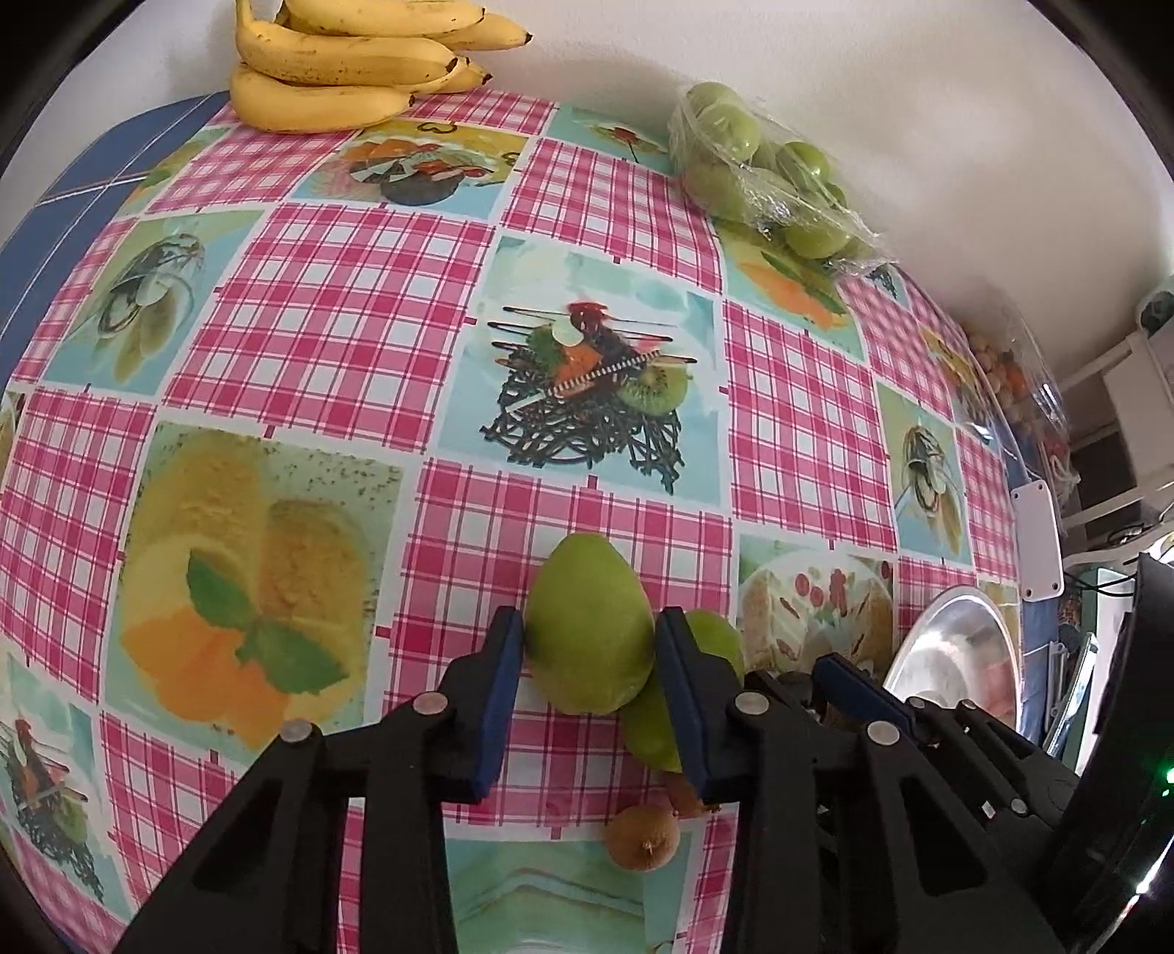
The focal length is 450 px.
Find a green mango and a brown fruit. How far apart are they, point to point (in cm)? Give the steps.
Green mango: pixel (588, 610), depth ≈ 11.9 cm
Brown fruit: pixel (642, 839), depth ≈ 11.5 cm
Offset in the image plane ≈ 8.1 cm
Depth offset = 11.9 - 11.5 = 0.4 cm
Straight-line distance = √(offset in the image plane² + depth offset²) = √(8.1² + 0.4²) = 8.1 cm
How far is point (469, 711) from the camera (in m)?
0.079
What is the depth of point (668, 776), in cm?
13.6
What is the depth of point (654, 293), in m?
0.207
